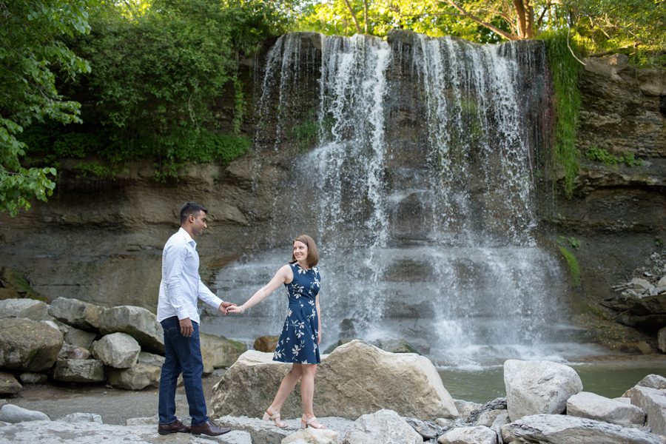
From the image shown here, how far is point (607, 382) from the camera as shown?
29.0 feet

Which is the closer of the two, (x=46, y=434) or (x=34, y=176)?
(x=46, y=434)

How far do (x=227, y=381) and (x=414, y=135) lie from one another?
10379mm

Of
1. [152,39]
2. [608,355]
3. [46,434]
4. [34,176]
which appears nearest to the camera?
[46,434]

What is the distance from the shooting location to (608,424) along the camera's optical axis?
4.12 meters

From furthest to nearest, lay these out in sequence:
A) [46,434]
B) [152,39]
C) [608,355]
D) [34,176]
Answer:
[152,39], [608,355], [34,176], [46,434]

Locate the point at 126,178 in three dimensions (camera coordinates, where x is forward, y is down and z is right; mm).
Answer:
(14609, -1041, -4972)

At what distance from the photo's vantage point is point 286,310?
12.3m

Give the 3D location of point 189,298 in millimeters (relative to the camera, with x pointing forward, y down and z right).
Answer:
(4395, 554, -1041)

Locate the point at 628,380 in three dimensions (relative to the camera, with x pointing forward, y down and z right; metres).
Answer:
(9.02, 2.35, 4.39)

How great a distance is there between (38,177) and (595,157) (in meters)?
12.7

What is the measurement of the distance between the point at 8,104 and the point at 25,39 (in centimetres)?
107

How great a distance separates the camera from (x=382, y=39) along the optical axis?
15.8m

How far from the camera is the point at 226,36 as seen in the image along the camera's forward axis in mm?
14289

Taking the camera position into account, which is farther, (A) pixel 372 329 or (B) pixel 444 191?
(B) pixel 444 191

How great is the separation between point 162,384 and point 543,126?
13.2 m

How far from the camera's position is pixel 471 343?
11.8m

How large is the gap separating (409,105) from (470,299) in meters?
5.25

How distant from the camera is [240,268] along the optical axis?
1330 centimetres

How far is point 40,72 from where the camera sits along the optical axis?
836cm

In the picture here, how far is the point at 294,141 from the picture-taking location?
15195 millimetres

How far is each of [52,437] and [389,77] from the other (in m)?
12.7
